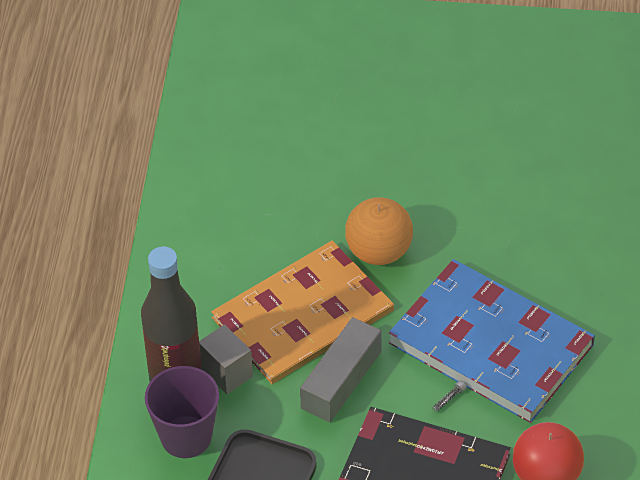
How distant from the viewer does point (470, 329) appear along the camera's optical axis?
2.757 m

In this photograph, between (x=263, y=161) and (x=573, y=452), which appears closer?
(x=573, y=452)

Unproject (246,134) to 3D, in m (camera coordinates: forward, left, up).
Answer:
(2.978, 0.090, 0.129)

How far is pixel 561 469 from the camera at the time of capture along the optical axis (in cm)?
259.0

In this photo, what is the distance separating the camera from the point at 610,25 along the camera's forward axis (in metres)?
3.082

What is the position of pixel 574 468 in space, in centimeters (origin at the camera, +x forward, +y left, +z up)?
(259.8, -27.2, -24.5)

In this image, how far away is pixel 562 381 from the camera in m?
2.732

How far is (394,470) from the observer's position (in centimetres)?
264.5

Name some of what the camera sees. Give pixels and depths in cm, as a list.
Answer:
- cup (183, 409): 270.1 cm
- block (226, 359): 269.9 cm

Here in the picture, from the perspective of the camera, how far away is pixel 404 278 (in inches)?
111.45

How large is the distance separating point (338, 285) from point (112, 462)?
343mm

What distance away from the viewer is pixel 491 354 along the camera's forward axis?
273.4cm

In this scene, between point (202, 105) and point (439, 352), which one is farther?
point (202, 105)

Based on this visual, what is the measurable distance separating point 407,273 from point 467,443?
25.8 cm

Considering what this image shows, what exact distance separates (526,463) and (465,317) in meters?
0.233

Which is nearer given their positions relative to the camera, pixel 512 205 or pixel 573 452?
pixel 573 452

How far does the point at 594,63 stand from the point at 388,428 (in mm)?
622

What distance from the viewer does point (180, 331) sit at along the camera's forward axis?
2617 millimetres
